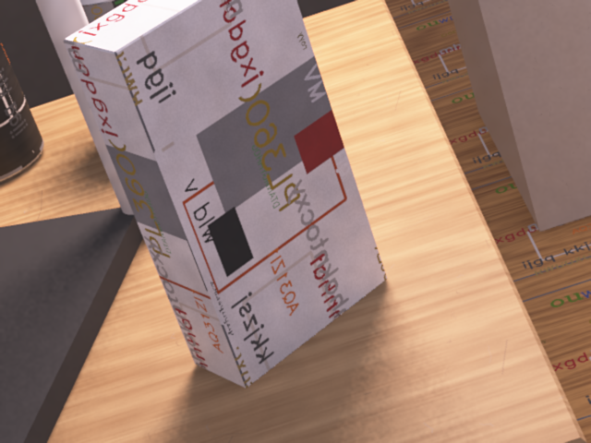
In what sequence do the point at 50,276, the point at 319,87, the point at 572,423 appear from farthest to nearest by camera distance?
the point at 50,276 > the point at 319,87 > the point at 572,423

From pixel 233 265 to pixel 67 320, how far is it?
130mm

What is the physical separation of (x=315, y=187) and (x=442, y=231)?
0.10 meters

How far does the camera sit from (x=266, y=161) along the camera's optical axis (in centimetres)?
74.7

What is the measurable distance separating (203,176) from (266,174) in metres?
0.04

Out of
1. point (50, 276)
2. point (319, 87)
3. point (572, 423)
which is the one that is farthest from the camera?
point (50, 276)

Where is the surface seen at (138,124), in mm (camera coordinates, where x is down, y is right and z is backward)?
(-41, -67, -702)

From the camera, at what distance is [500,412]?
0.70m

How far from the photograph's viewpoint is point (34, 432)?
2.523 feet

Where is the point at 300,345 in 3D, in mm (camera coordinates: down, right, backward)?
(59, 2, -785)

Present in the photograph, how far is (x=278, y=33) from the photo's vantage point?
2.412 ft

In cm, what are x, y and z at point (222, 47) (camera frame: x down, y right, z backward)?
(-7.5, -3.2, -71.7)

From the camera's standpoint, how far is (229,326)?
75.4 cm

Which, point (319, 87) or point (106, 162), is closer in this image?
point (319, 87)

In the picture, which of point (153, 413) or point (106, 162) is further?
point (106, 162)

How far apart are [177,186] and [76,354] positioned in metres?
0.14

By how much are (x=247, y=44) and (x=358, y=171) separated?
0.669ft

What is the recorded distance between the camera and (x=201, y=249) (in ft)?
2.41

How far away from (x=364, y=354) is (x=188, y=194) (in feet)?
0.38

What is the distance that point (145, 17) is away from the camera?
2.315 ft

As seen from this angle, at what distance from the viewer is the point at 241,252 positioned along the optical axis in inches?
29.49

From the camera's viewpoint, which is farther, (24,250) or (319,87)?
(24,250)

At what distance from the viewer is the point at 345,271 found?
31.23 inches
